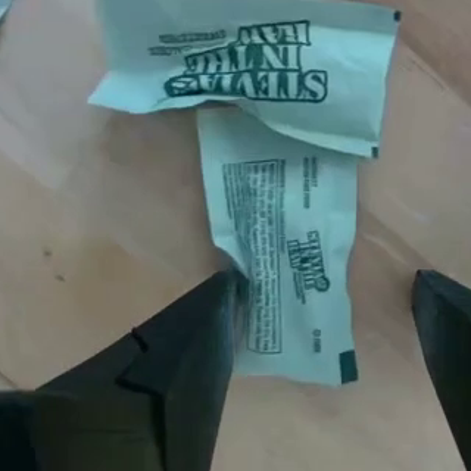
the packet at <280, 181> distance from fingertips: 3.0cm
